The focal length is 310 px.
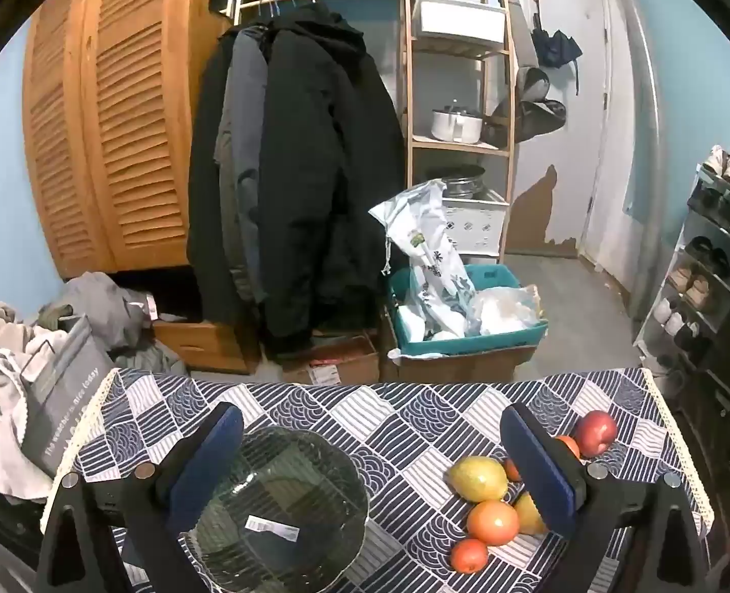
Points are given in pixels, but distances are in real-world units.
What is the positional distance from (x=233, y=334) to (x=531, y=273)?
1.48m

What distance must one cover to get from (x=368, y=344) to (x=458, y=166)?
62.9cm

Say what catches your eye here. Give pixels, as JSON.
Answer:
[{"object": "glass plate", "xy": [291, 540]}]

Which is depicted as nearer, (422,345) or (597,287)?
(422,345)

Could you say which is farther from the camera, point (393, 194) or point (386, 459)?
point (393, 194)

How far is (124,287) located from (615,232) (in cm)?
236.8

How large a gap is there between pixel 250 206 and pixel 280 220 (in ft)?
0.26

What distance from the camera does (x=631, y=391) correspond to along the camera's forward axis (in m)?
0.42

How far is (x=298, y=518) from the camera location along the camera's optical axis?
0.31 m

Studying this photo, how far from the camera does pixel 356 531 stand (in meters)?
0.29

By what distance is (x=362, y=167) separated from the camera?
1.991 feet

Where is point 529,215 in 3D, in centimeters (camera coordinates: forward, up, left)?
(158.3, 47.9, -94.8)

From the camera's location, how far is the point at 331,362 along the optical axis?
84.0 centimetres

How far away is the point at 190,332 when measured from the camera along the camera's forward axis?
85.9 cm

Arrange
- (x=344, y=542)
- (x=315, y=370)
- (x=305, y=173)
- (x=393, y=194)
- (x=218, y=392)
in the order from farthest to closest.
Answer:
(x=315, y=370) > (x=393, y=194) > (x=305, y=173) > (x=218, y=392) > (x=344, y=542)

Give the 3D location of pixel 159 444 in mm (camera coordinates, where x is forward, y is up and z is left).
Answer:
(386, -236, 339)

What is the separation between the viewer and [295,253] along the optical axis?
595 mm

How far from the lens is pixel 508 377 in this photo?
0.71 meters
